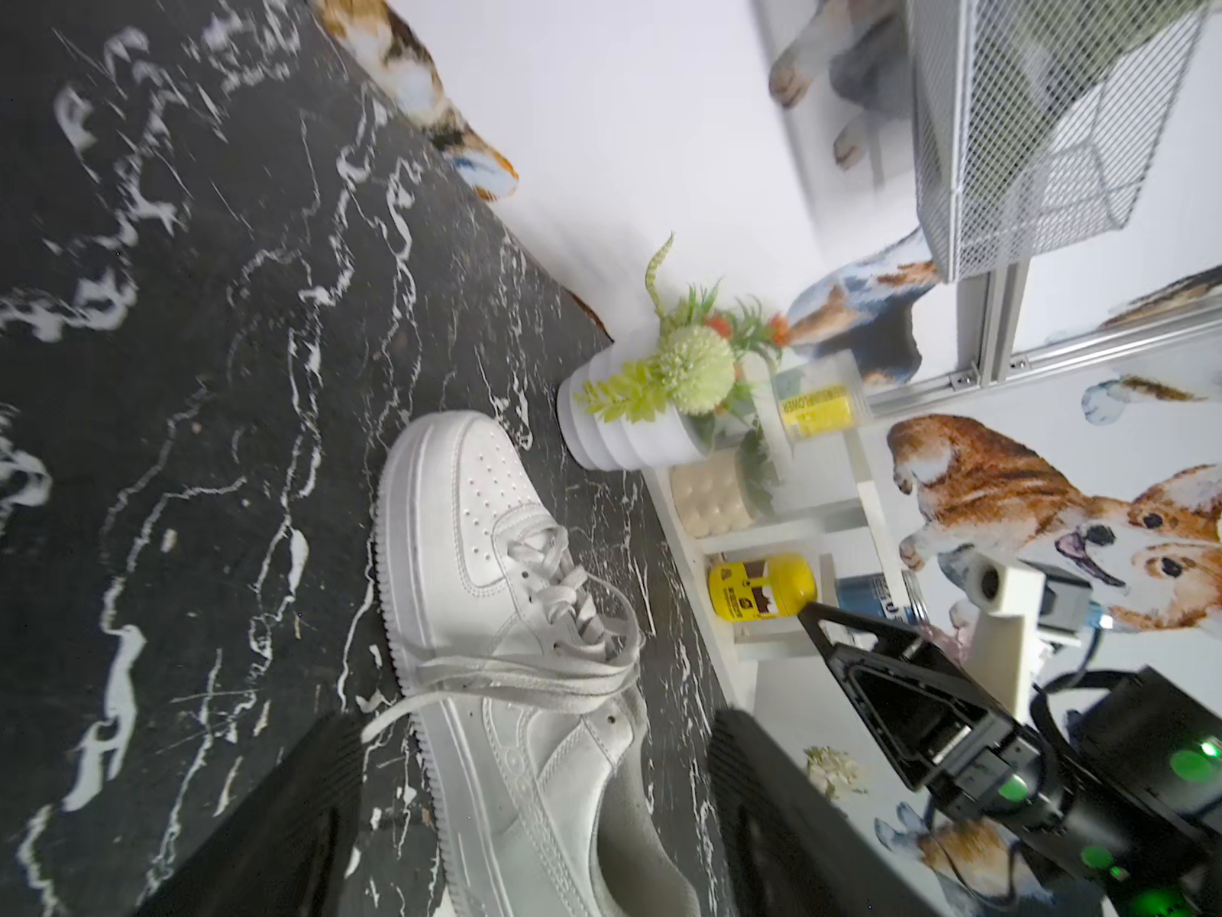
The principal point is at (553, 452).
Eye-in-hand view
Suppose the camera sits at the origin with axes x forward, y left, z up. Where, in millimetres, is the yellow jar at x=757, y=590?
(651, -277, -169)
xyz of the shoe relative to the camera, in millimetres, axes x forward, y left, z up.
(253, 11, -103)
